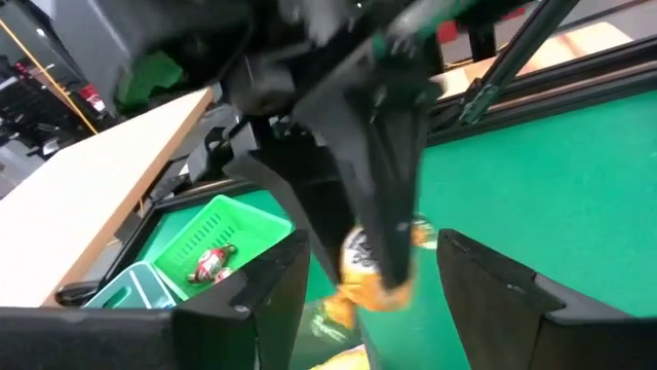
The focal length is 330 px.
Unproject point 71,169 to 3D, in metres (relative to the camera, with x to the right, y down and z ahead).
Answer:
(-0.756, -0.056, 0.956)

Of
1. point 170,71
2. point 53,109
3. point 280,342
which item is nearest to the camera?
point 280,342

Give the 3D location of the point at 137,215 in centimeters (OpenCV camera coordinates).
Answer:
(-33.9, 4.7, 57.6)

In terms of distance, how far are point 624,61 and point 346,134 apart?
0.409m

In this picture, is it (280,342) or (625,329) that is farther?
(280,342)

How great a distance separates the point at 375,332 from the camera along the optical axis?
270mm

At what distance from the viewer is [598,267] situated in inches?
9.30

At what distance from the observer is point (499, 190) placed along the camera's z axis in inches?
12.54

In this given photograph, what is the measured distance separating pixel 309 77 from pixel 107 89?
66 millimetres

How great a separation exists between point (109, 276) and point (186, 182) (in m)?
0.191

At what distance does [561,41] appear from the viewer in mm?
446

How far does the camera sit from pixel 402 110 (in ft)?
0.419

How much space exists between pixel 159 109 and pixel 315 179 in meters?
1.042

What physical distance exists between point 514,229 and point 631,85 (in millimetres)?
208

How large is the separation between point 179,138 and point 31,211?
0.420 meters

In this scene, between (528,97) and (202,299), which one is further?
(528,97)

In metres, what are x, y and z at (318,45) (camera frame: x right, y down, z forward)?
(-0.004, -0.050, 0.116)

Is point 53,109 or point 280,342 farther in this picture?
point 53,109

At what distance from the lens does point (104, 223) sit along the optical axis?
0.590 meters

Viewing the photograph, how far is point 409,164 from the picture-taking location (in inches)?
4.97

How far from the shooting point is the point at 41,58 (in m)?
1.663

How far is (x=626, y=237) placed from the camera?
243 millimetres

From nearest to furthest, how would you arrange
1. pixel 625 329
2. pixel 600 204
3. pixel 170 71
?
pixel 625 329, pixel 170 71, pixel 600 204
